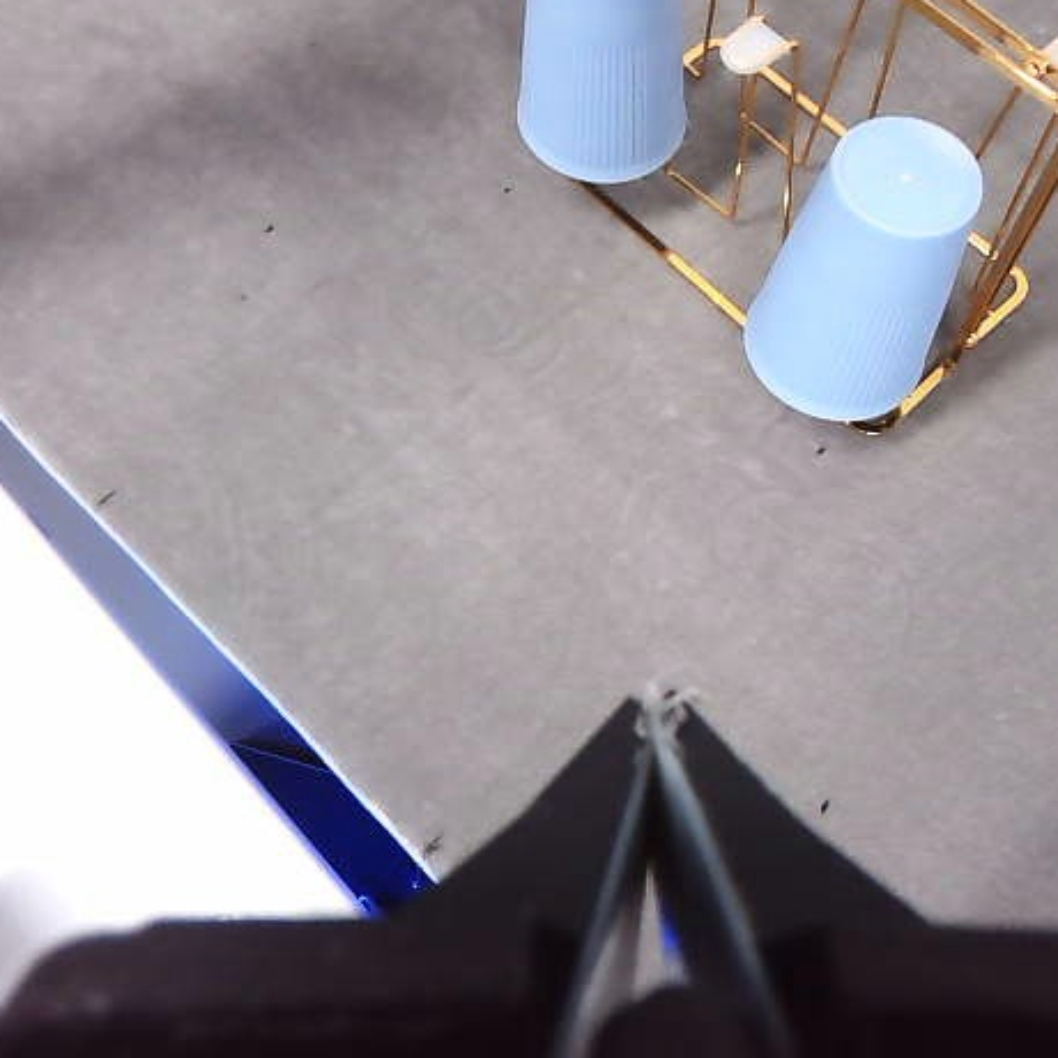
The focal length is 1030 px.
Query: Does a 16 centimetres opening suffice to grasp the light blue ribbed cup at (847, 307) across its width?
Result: Yep.
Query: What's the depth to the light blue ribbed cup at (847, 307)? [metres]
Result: About 0.396 metres.
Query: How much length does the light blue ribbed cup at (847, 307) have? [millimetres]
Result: About 124 millimetres.
